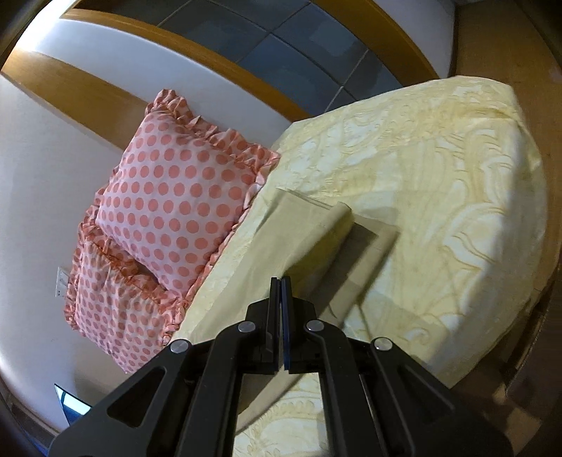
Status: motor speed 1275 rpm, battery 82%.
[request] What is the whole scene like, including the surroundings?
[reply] A bed with a pale yellow swirl-patterned cover stands against a white wall, with two pink ruffled pillows at one end and a beige cloth lying across it. Dark tile-like panels edged in brown run along the wall, and a brown floor shows on the right. The black arms of a gripper reach in from the bottom, and the view is tilted.
[request] Which is the far one, the spot at pixel [143, 339] or the spot at pixel [333, 123]?
[reply] The spot at pixel [143, 339].
[request] In this image, which is closer: the spot at pixel [347, 86] or the yellow bed cover at [438, 176]?
[reply] The yellow bed cover at [438, 176].
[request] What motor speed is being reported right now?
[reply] The motor speed is 1275 rpm.
[request] what is distance of the spot at pixel [439, 104] to the camera
Give it in millimetres. Roughly is fine.
[reply] 117 mm.
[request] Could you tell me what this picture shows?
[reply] It shows a tilted view of a bed with a pale yellow patterned cover, two polka-dot pillows and a beige cloth, with a black gripper in the foreground.
[request] Depth of the spot at pixel [211, 185] from the viewer, in millimetres? Roughly is fine.
[reply] 438 mm.
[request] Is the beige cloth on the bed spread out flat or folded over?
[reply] It is folded over on itself.
